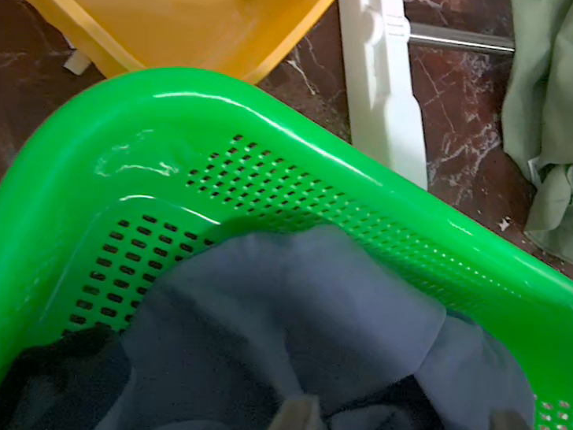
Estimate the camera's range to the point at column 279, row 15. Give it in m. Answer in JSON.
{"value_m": 0.318}

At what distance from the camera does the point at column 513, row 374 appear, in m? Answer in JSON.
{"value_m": 0.317}

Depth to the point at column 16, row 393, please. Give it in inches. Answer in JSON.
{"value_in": 10.1}

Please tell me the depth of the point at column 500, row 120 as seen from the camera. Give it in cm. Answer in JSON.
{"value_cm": 44.5}

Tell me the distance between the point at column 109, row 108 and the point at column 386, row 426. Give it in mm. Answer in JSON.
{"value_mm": 207}

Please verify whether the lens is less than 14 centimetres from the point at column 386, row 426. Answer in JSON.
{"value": false}

